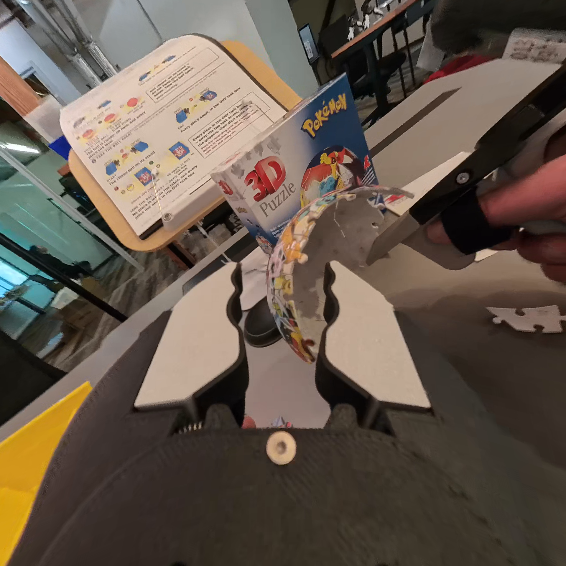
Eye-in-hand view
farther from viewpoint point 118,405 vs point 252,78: Point 252,78.
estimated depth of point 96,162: 36.0 centimeters.
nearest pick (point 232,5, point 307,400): Point 307,400.
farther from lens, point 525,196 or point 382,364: Point 525,196.
